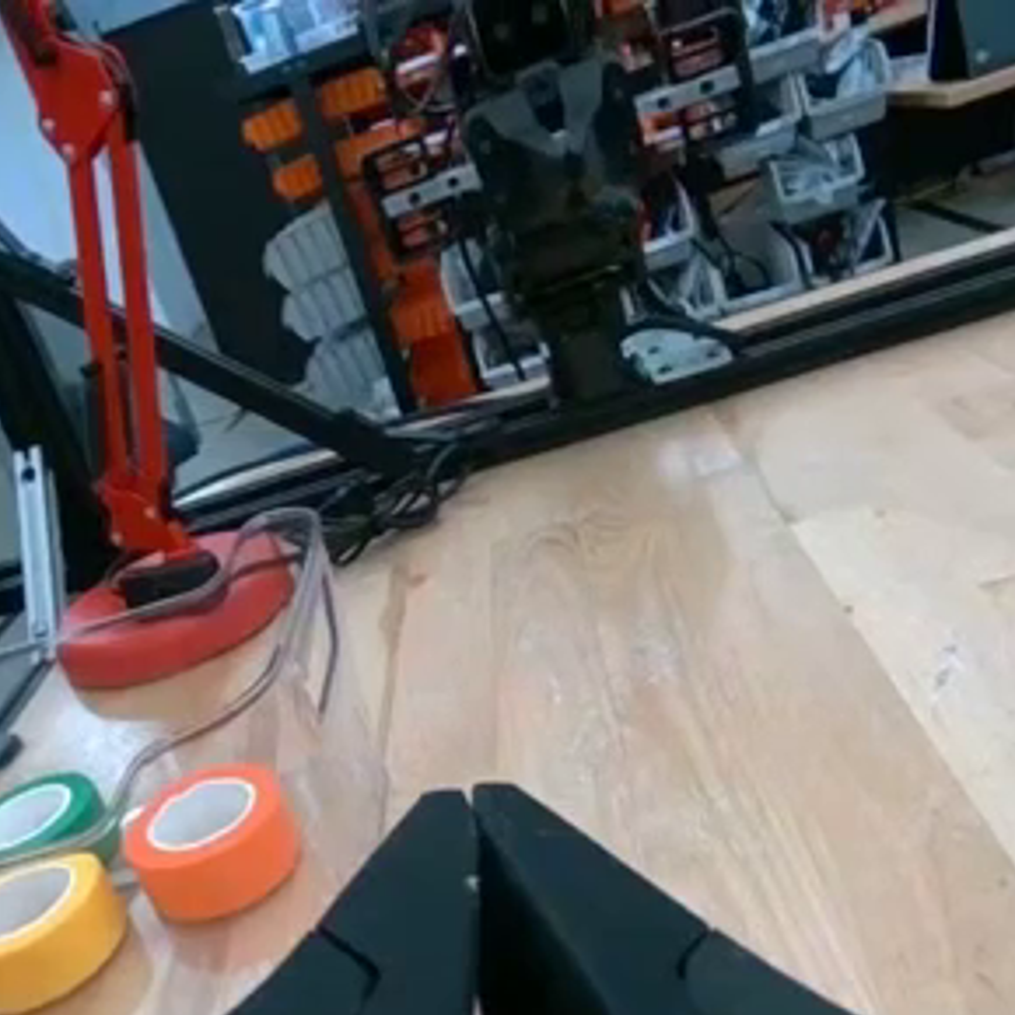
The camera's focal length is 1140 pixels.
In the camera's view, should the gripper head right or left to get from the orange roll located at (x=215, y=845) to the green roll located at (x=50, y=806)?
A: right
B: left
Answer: B
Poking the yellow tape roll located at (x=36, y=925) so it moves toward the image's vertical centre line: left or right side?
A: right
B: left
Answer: B
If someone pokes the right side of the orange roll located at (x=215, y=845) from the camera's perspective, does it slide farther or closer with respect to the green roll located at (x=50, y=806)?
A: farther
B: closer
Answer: B
